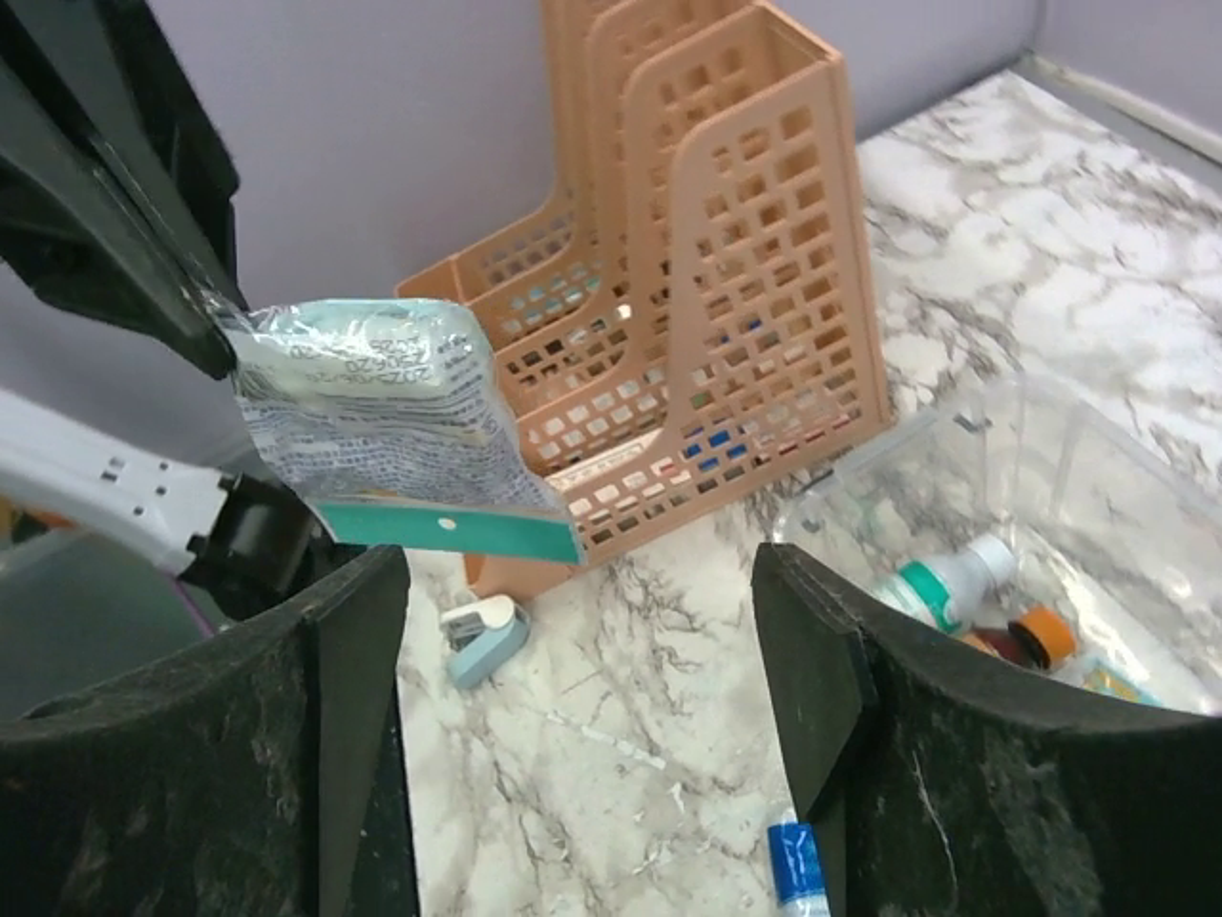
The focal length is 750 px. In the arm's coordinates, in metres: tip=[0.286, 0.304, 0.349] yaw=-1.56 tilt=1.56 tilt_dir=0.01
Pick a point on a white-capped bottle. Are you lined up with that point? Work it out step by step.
White-capped bottle: at (965, 570)
Spot straight below the gripper: (805, 866)
Offset right in the image ≈ 0.117 m
Offset up in the image ≈ 0.131 m
Image right, in the arm's axes = (cos(yaw), sin(yaw)) = (cos(-1.56), sin(-1.56)) = (0.011, -1.000)
Image up, in the arm's axes = (-sin(yaw), cos(yaw)) = (1.000, 0.011)
Move = offset right × image right + offset up × image up = 0.117 × (0.011, -1.000) + 0.131 × (1.000, 0.011) = (0.132, -0.116) m
New position = tip + move = (0.286, 0.304) + (0.132, -0.116) = (0.418, 0.188) m
Distance to move = √(0.132² + (-0.116)²) = 0.176 m
Lined up (within 0.02 m)? 0.176 ≥ 0.02, so no
